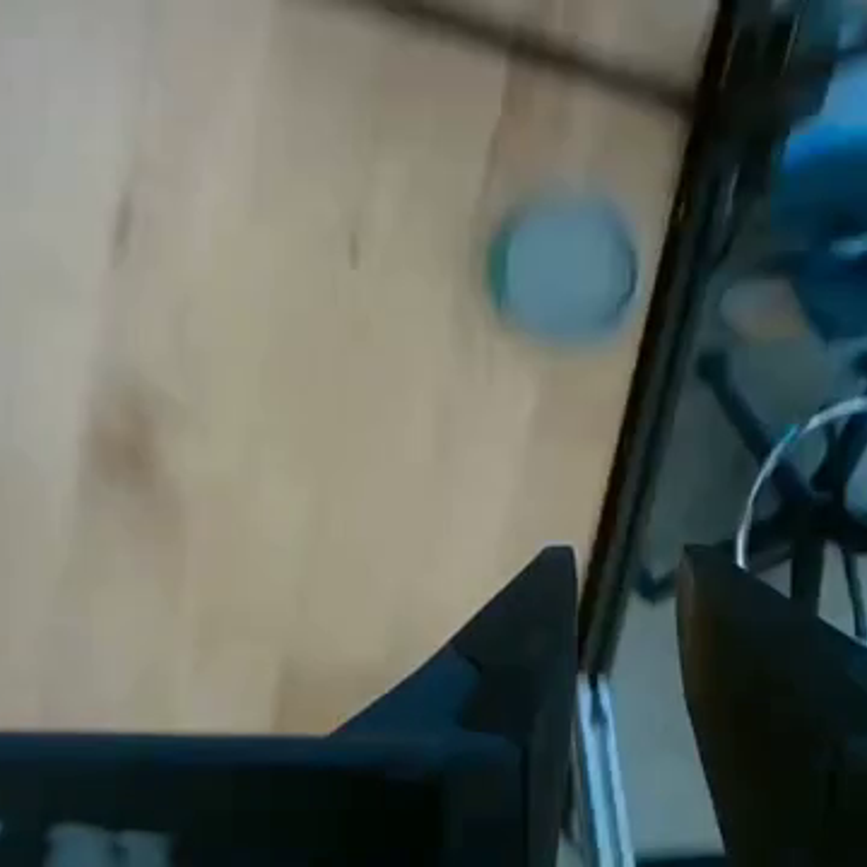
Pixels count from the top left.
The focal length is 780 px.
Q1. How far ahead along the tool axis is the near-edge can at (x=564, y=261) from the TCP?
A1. About 0.281 metres

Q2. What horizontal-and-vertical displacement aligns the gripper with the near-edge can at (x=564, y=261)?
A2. Left by 0.003 metres and up by 0.009 metres

